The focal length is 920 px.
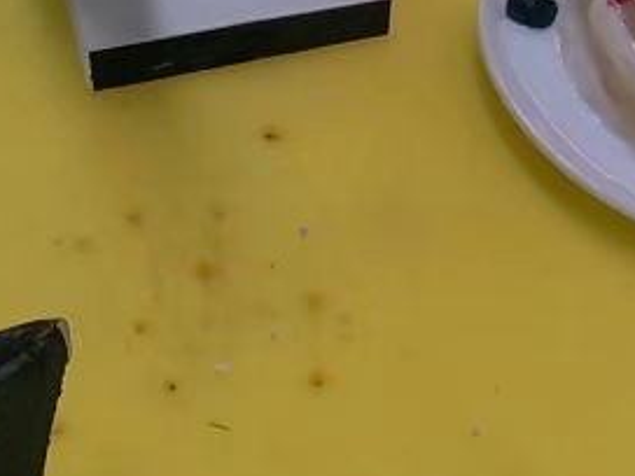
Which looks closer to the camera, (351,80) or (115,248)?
(115,248)

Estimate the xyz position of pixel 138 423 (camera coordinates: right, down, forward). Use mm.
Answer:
(-36, 37, 182)

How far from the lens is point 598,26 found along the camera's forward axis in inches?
8.93

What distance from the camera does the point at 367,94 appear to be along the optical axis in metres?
0.239

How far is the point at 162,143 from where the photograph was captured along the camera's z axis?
0.716 ft

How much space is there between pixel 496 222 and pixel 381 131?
3.7 centimetres

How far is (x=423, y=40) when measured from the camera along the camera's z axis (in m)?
0.253

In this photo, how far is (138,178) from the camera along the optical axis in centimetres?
21.2

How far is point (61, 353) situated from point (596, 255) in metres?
0.159

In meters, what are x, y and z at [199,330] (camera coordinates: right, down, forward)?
(-0.025, 0.020, 0.195)

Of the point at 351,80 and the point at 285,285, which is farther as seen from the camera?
the point at 351,80

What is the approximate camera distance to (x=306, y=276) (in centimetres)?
20.7

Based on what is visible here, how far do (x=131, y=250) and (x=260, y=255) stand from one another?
2.9cm

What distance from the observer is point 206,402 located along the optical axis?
18.7cm

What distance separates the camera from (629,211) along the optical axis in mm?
221

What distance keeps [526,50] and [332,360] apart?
103 mm

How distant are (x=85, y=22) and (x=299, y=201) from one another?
0.066 meters

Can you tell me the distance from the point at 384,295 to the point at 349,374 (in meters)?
0.022

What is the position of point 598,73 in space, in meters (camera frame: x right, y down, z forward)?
(0.071, -0.042, 0.230)

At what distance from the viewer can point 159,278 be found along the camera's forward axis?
7.86 inches
